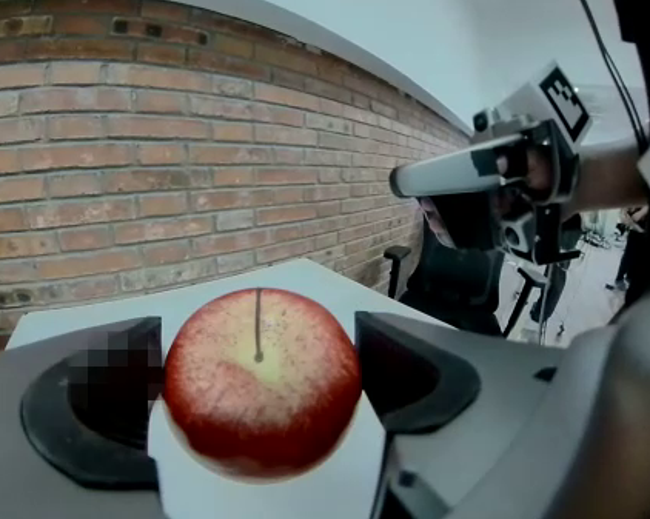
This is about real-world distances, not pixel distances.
1. Between pixel (257, 65) and pixel (184, 268), how far is it? Tell me briefly.
57.0 cm
2. camera to pixel (147, 248) distance pls
Answer in a sentence.
That's 42.0 cm.
3. Which of these two is further from the camera: the apple at (261, 381), pixel (60, 185)? Tell me briefly.
pixel (60, 185)
4. checking depth order, pixel (392, 319) or pixel (184, 268) nearer the camera? Answer in a sentence.
Pixel (392, 319) is nearer the lens.
5. Need depth of pixel (257, 65) from the camera. Tell me briefly.
45.5 cm from the camera.
6. I want the one farther from the camera, pixel (76, 222) or pixel (227, 182). Answer in a sentence.
Pixel (227, 182) sits farther back.
